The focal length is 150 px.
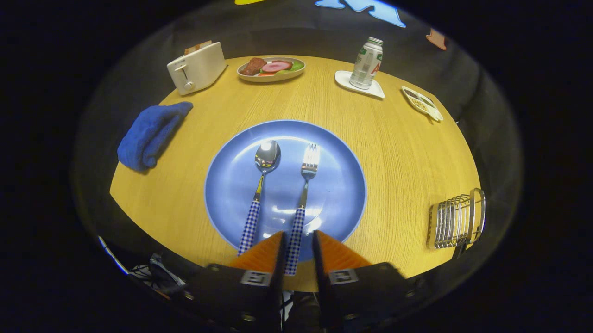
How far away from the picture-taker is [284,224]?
183 millimetres

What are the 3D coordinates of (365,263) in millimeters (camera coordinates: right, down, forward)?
(46, 73, 81)

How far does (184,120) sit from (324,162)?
35.3 centimetres

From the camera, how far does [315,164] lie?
8.63 inches

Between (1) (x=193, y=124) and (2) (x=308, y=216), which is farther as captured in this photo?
(1) (x=193, y=124)

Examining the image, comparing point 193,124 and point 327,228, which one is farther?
point 193,124

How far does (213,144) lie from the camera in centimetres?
24.0

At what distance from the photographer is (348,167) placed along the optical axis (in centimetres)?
21.1

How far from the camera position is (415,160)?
0.814ft

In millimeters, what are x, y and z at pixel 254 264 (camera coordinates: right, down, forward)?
(-32, 74, 85)

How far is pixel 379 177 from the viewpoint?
8.99 inches

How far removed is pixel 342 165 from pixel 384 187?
0.086m

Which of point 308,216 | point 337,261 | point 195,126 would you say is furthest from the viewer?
point 195,126

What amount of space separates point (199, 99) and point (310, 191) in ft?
1.332

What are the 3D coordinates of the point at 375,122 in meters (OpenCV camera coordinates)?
(0.164, -0.125, 0.283)

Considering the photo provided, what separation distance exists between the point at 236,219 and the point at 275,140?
145 mm

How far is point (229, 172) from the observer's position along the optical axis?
0.206m

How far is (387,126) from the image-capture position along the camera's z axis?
0.281 meters

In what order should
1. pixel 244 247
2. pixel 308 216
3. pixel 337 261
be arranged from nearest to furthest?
1. pixel 337 261
2. pixel 244 247
3. pixel 308 216

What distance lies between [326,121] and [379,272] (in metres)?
0.278

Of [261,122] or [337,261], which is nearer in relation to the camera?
[337,261]

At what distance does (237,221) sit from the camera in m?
0.176

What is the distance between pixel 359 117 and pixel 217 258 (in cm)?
39.0
